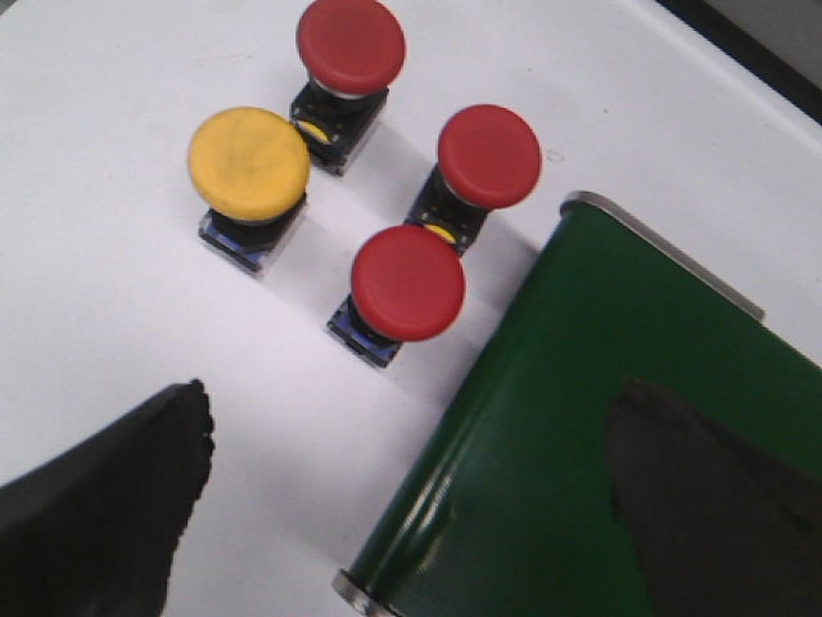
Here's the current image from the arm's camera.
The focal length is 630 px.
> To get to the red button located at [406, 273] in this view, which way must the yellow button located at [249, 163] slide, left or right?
right
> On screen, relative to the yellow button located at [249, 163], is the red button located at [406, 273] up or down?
down
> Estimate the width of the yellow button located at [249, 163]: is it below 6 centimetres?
yep
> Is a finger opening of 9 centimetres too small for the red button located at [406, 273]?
nope
